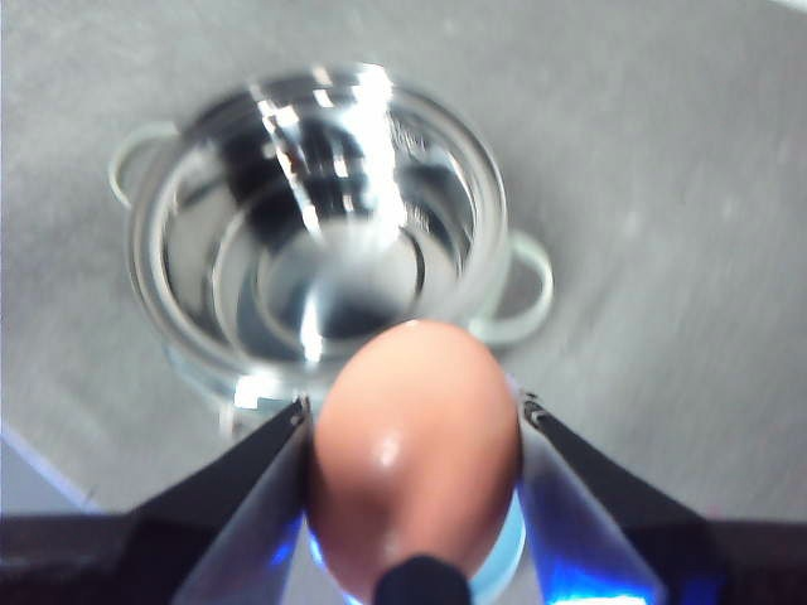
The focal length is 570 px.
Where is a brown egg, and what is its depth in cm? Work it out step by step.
Location: (416, 456)
Endpoints: (313, 456), (517, 469)
Size in the image = sqrt((517 - 313)^2 + (469 - 456)^2) = 204 px
True size ≈ 4.2 cm
Distance = focal length * true size / size in the image = 570 * 4.2 / 204 = 11.7 cm
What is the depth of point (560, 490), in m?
0.108
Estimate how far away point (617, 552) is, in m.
0.091
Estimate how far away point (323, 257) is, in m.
0.472
